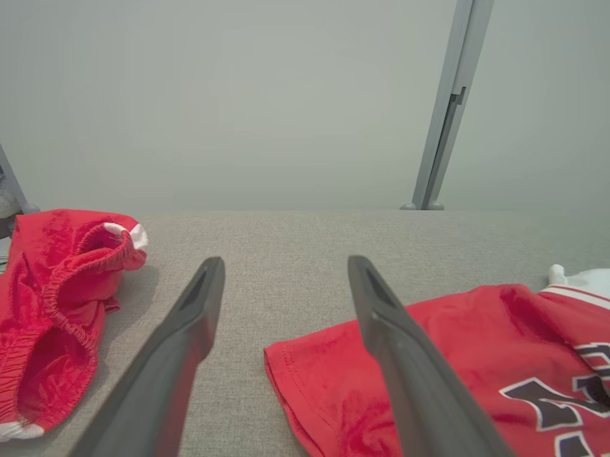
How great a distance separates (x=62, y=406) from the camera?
0.195 meters

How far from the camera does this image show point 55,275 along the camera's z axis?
209 millimetres

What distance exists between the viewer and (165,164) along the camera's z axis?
2.338 feet

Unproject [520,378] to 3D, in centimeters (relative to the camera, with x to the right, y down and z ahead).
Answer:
(14.8, 10.3, 21.0)

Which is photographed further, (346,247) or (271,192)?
(271,192)

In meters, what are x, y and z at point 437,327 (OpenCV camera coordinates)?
(0.104, 0.078, 0.244)

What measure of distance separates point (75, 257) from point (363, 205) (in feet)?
2.110

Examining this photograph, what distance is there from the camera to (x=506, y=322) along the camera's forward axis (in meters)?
0.256

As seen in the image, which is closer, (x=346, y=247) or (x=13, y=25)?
(x=346, y=247)

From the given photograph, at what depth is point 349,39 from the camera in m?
0.601

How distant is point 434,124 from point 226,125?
17.69 inches

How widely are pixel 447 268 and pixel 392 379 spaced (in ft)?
0.981

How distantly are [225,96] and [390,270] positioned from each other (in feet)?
1.674

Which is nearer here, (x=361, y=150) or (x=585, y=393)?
(x=585, y=393)

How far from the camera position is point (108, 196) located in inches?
29.49

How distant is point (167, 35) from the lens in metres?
0.584

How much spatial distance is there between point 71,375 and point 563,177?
3.268 ft

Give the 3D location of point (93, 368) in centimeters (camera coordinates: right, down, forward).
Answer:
(-15.0, 10.0, 20.9)

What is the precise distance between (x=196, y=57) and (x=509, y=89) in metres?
0.639

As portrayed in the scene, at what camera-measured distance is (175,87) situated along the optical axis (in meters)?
0.631

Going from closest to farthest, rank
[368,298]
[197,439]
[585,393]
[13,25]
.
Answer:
[368,298] → [197,439] → [585,393] → [13,25]

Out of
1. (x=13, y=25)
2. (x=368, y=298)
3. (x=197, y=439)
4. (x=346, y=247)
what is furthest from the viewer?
(x=13, y=25)

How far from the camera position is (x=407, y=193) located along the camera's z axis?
0.771 metres
